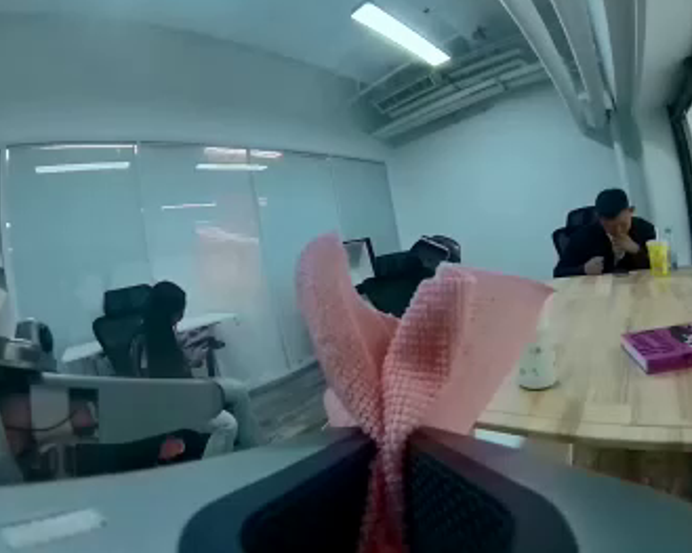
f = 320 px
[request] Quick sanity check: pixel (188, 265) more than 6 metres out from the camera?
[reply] No.
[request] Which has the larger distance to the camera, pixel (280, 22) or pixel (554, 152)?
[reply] Pixel (554, 152).
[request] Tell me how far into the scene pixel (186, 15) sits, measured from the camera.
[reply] 2.32 metres.
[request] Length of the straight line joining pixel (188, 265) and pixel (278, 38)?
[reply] 2.49 metres.
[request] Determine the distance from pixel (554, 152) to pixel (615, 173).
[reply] 0.75 metres.
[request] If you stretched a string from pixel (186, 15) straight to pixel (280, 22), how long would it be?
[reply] 0.90 metres.
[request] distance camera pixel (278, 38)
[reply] 2.88 metres.
